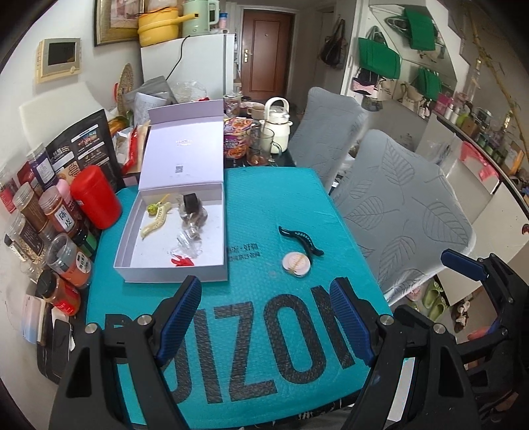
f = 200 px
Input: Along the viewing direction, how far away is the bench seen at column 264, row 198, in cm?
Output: 51.1 cm.
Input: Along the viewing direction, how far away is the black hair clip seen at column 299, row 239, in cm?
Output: 42.8 cm.
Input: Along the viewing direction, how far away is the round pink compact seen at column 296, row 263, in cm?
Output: 38.7 cm.
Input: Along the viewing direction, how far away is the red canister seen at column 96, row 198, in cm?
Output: 35.7 cm.
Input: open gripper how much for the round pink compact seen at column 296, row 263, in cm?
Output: 5.7 cm.
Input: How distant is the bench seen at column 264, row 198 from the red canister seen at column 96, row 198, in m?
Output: 0.427 m.
